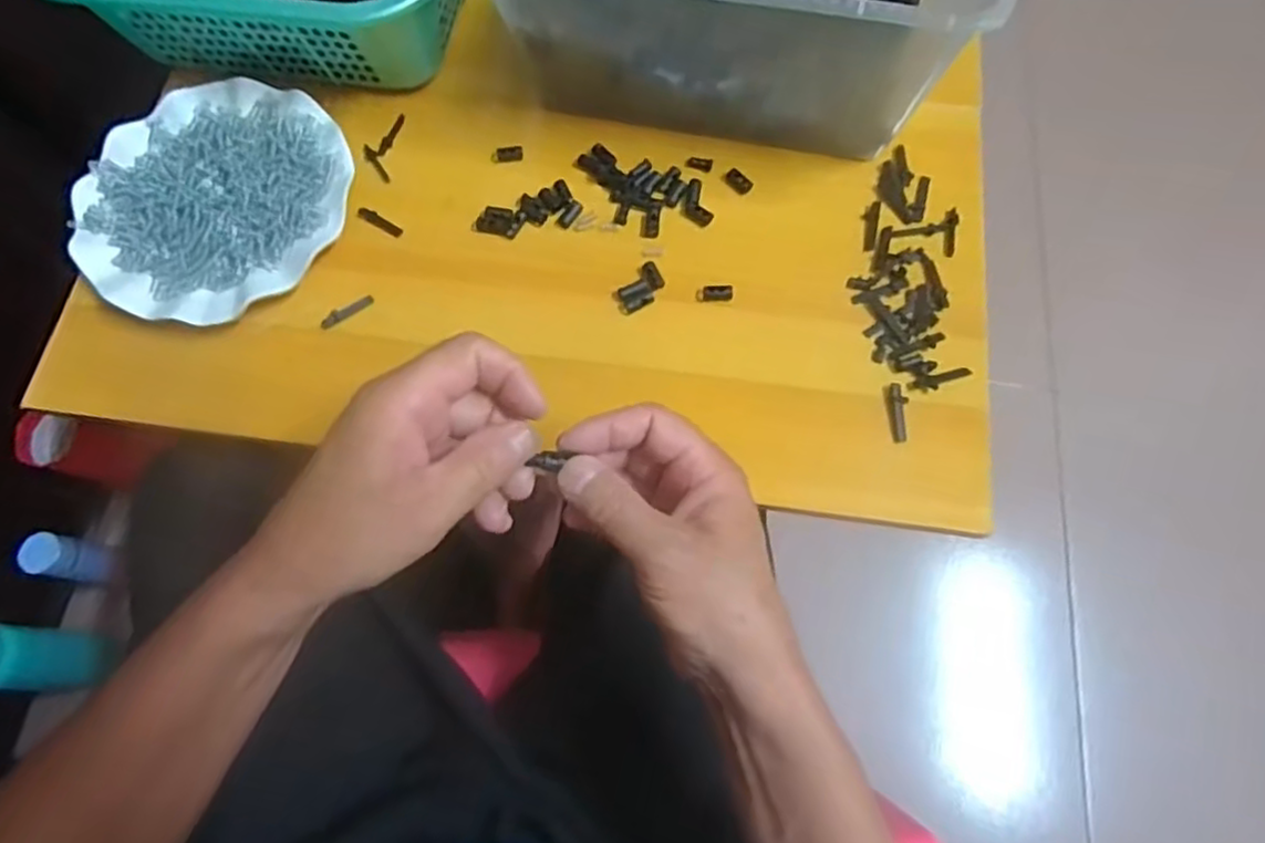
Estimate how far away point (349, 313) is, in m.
0.49
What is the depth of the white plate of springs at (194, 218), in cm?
51.2
